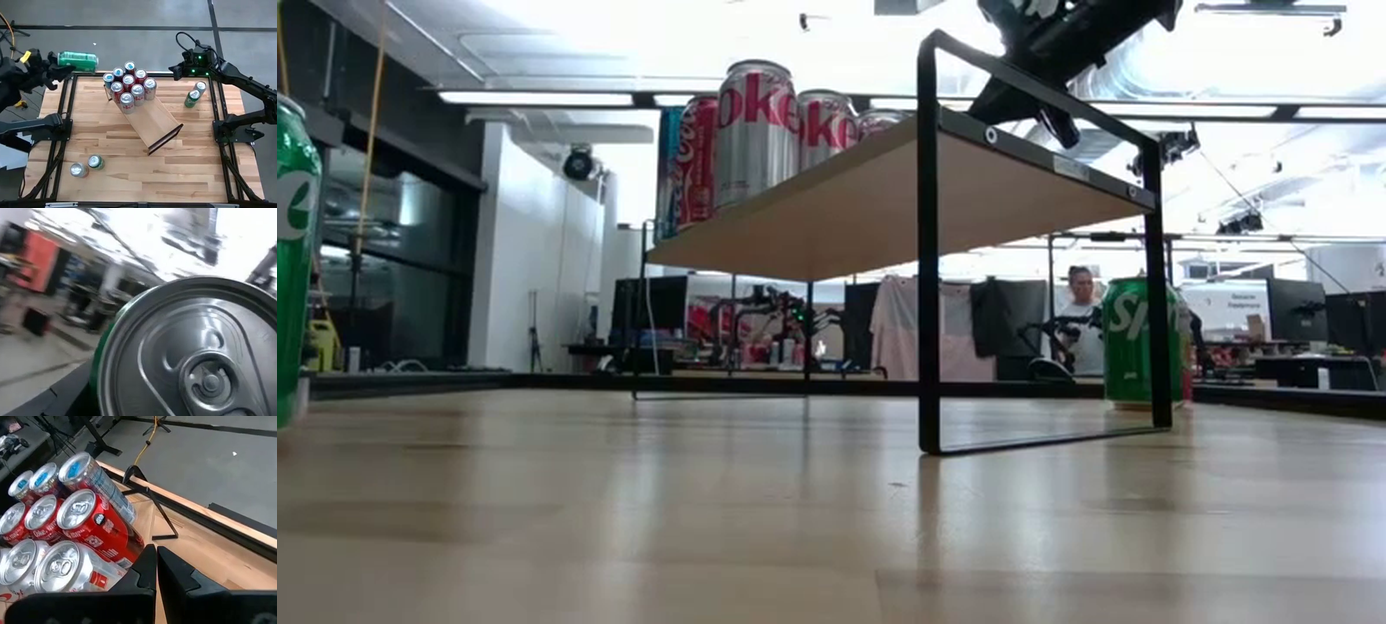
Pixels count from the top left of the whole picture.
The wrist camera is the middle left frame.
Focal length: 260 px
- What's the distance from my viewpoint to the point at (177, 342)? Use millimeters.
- ~80 millimeters
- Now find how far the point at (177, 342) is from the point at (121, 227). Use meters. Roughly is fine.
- ~5.50 meters
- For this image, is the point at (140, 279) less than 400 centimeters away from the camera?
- No
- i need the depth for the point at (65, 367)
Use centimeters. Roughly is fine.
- ~363 centimeters
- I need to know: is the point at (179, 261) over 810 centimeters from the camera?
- No
